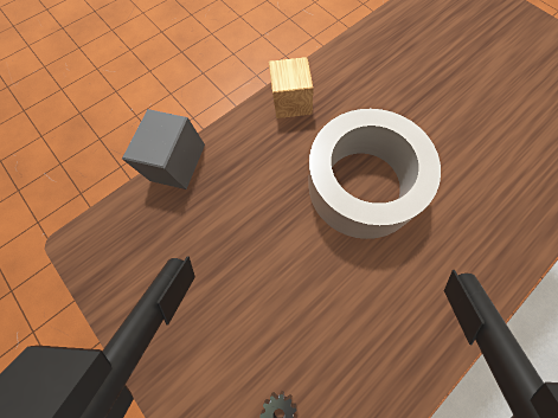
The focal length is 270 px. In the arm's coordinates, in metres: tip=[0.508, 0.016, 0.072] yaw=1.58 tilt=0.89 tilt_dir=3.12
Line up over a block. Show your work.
Block: pixel (165, 149)
Going straight down, the gripper lands at: (309, 291)
Error right in the image ~ -0.134 m
Error up in the image ~ 0.110 m
Image right, in the arm's axes = (cos(yaw), sin(yaw)) = (cos(1.58), sin(1.58)) = (-0.009, 1.000)
Image up, in the arm's axes = (-sin(yaw), cos(yaw)) = (-1.000, -0.009)
Move = error right * image right + error up * image up = -0.134 * (-0.009, 1.000) + 0.110 * (-1.000, -0.009) = (-0.109, -0.135) m
Target = tip + move = (0.508, 0.016) + (-0.109, -0.135) = (0.399, -0.119) m
Length of the move = sqrt((-0.109)**2 + (-0.135)**2) = 0.174 m
Lined up before the move (within 0.02 m)? 0.174 >= 0.02, so no
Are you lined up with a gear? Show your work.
Gear: pixel (282, 405)
Going straight down, the gripper lands at: (309, 291)
Error right in the image ~ -0.016 m
Error up in the image ~ -0.087 m
Image right, in the arm's axes = (cos(yaw), sin(yaw)) = (cos(1.58), sin(1.58)) = (-0.009, 1.000)
Image up, in the arm's axes = (-sin(yaw), cos(yaw)) = (-1.000, -0.009)
Move = error right * image right + error up * image up = -0.016 * (-0.009, 1.000) + (-0.087) * (-1.000, -0.009) = (0.087, -0.015) m
Target = tip + move = (0.508, 0.016) + (0.087, -0.015) = (0.595, 0.001) m
Length of the move = sqrt(0.087**2 + (-0.015)**2) = 0.088 m
Lined up (within 0.02 m)? 0.088 >= 0.02, so no
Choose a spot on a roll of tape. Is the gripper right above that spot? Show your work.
Roll of tape: pixel (386, 146)
Going straight down, the gripper lands at: (309, 291)
Error right in the image ~ 0.069 m
Error up in the image ~ 0.141 m
Image right, in the arm's axes = (cos(yaw), sin(yaw)) = (cos(1.58), sin(1.58)) = (-0.009, 1.000)
Image up, in the arm's axes = (-sin(yaw), cos(yaw)) = (-1.000, -0.009)
Move = error right * image right + error up * image up = 0.069 * (-0.009, 1.000) + 0.141 * (-1.000, -0.009) = (-0.142, 0.068) m
Target = tip + move = (0.508, 0.016) + (-0.142, 0.068) = (0.366, 0.084) m
Length of the move = sqrt((-0.142)**2 + 0.068**2) = 0.157 m
Lined up (within 0.02 m)? 0.157 >= 0.02, so no
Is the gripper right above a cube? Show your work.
Cube: pixel (292, 87)
Going straight down, the gripper lands at: (309, 291)
Error right in the image ~ -0.028 m
Error up in the image ~ 0.193 m
Image right, in the arm's axes = (cos(yaw), sin(yaw)) = (cos(1.58), sin(1.58)) = (-0.009, 1.000)
Image up, in the arm's axes = (-sin(yaw), cos(yaw)) = (-1.000, -0.009)
Move = error right * image right + error up * image up = -0.028 * (-0.009, 1.000) + 0.193 * (-1.000, -0.009) = (-0.193, -0.030) m
Target = tip + move = (0.508, 0.016) + (-0.193, -0.030) = (0.315, -0.014) m
Length of the move = sqrt((-0.193)**2 + (-0.030)**2) = 0.195 m
Lined up (within 0.02 m)? 0.195 >= 0.02, so no
